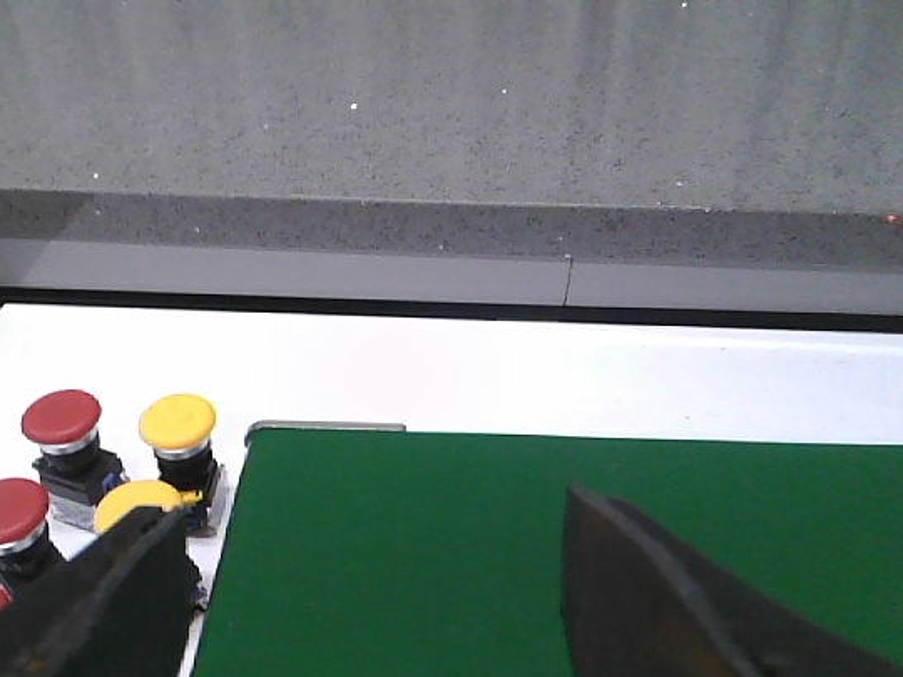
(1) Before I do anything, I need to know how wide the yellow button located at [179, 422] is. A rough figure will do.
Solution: 4 centimetres.
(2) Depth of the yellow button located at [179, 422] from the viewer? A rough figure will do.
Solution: 41 centimetres.
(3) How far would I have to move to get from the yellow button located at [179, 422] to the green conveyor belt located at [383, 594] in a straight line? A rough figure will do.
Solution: 14 centimetres.
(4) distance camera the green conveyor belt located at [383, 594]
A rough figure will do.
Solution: 34 centimetres.
